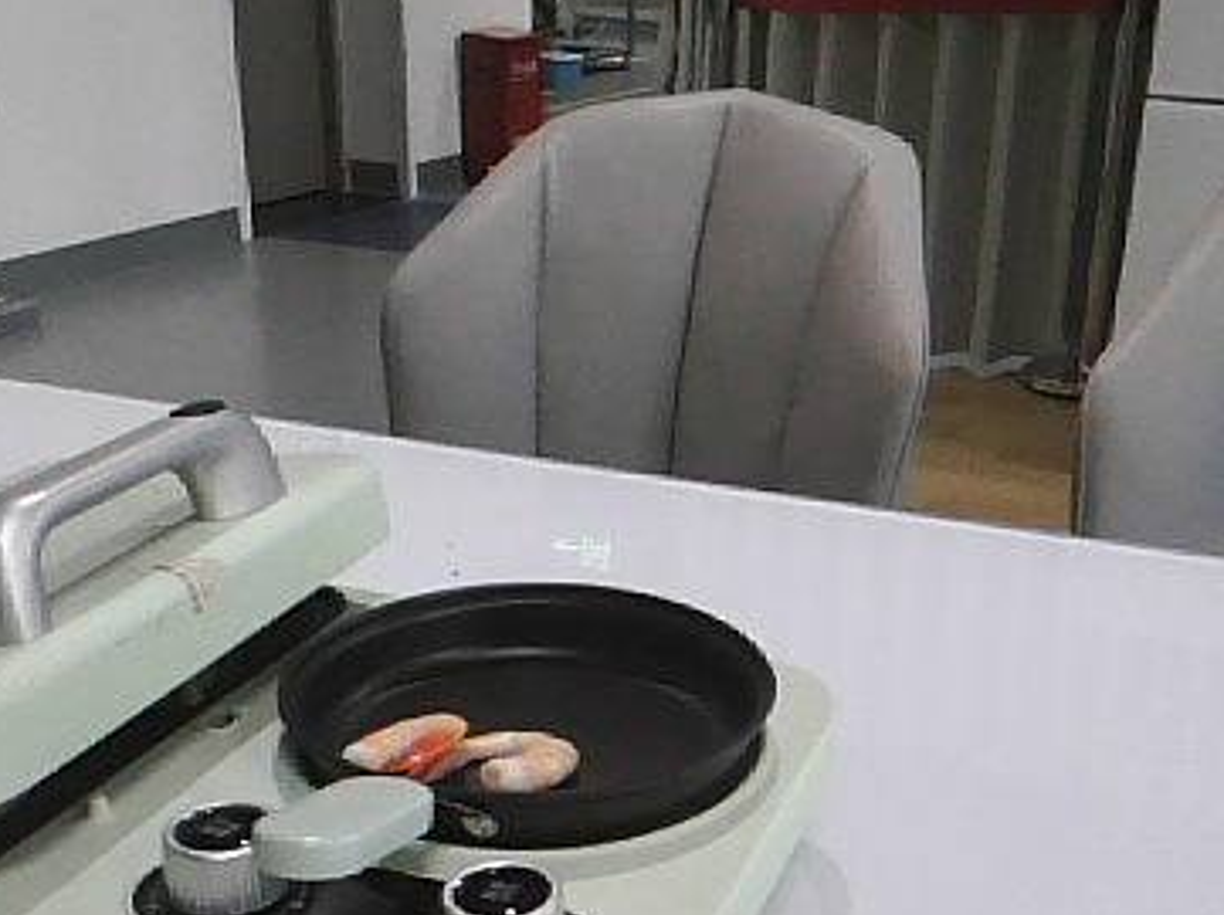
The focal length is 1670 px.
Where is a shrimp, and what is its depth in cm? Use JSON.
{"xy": [418, 743], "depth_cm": 51.8}
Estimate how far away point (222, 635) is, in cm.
53.7
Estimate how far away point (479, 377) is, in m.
1.458
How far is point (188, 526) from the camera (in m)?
0.561
